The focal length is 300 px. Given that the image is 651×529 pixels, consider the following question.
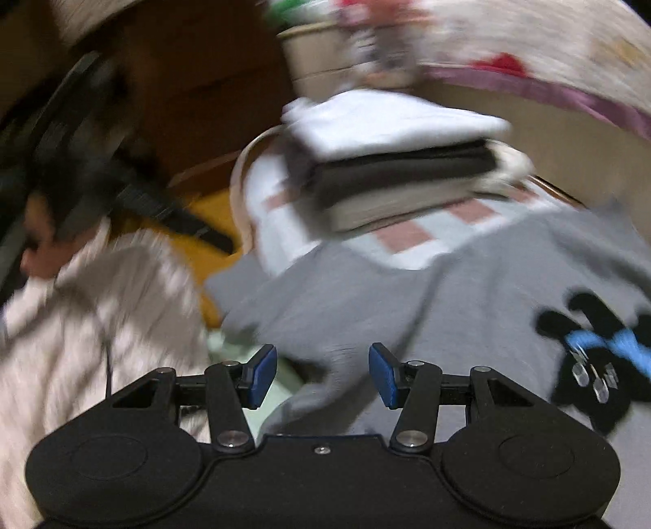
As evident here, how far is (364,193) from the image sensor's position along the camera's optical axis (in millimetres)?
395

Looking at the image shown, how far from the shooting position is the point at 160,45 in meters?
0.43

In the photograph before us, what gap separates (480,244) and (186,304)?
36.3cm

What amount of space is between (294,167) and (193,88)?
341mm

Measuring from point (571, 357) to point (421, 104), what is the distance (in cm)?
45.4

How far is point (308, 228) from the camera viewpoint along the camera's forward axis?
467mm

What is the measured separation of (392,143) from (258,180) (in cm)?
35.0

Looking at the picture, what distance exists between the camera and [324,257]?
39.4 cm

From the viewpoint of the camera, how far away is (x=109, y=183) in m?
0.15

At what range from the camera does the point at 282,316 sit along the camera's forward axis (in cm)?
31.4

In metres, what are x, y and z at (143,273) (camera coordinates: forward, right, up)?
(0.261, -0.169, 0.011)

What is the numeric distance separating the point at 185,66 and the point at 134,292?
1.804ft

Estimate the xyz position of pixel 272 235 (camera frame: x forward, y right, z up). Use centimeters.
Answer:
(47.4, -7.1, 7.7)

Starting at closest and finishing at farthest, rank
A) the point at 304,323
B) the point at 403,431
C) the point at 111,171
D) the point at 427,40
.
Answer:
1. the point at 403,431
2. the point at 111,171
3. the point at 304,323
4. the point at 427,40

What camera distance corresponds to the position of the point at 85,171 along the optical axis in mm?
138

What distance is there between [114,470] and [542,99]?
68.7cm

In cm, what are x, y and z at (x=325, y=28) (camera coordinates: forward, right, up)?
(67.3, 2.5, 77.3)

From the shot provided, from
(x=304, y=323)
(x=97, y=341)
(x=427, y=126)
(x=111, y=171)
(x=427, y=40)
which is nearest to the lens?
(x=111, y=171)

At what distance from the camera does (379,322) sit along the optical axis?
0.29 meters

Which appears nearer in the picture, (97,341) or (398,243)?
(97,341)

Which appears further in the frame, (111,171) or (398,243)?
(398,243)

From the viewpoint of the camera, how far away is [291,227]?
1.571 ft

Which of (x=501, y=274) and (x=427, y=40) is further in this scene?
(x=427, y=40)
